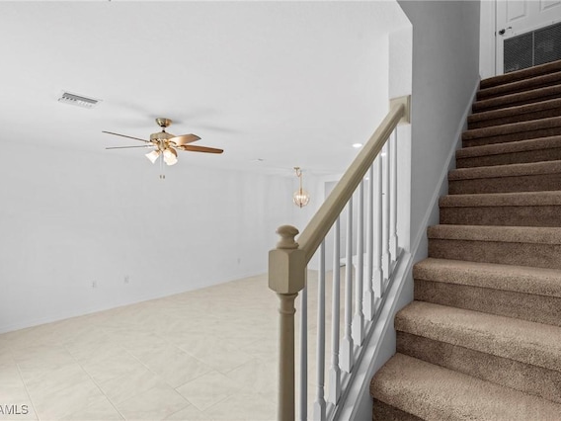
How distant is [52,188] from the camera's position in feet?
14.4

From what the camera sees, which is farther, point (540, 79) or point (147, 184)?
point (147, 184)

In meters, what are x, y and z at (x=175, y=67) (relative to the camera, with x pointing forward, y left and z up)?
(2.07, 0.69, 0.94)

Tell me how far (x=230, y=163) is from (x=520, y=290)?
5.18 m

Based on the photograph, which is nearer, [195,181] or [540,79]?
[540,79]

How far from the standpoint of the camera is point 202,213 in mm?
6315

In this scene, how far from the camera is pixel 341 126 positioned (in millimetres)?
3525

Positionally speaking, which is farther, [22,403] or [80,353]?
[80,353]

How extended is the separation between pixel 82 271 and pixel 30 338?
109 cm

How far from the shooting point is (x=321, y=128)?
142 inches

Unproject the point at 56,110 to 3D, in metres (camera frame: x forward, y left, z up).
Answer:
(2.82, 2.02, 0.90)

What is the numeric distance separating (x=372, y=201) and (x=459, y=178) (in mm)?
1067

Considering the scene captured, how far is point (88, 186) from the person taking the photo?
473 cm

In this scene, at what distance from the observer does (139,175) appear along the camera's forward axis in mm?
5344

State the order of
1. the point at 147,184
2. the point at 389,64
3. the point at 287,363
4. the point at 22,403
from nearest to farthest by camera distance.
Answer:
the point at 287,363 < the point at 389,64 < the point at 22,403 < the point at 147,184

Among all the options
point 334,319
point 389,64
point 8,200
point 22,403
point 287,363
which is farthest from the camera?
point 8,200

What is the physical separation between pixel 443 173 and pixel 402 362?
1352 mm

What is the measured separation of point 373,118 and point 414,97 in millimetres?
1457

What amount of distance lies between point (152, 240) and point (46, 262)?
1.57 meters

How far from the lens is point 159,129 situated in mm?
3587

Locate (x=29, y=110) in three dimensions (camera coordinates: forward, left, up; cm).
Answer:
(280, 226, 90)

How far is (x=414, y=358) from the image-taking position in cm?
145

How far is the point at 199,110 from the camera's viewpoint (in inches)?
115
